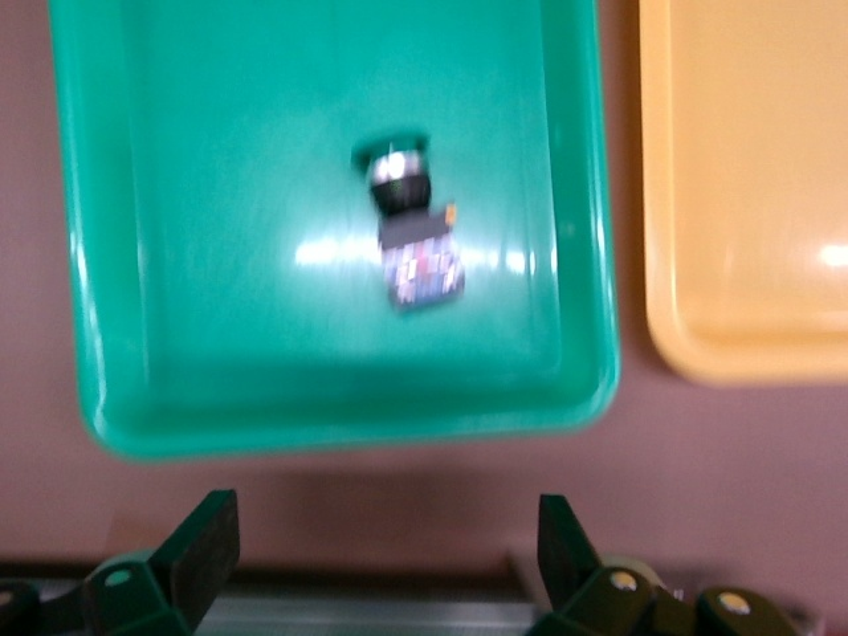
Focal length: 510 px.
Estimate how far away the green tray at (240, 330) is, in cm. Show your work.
True size ~ 25.0 cm
Edge pixels: (69, 231), (607, 199)
Size in pixels = sqrt((607 - 69)**2 + (231 - 199)**2) = 539 px
Distance = focal length * true size / size in pixels = 510 * 25.0 / 539 = 23.7 cm
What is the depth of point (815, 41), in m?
0.267
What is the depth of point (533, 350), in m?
0.263
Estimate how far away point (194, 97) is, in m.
0.257
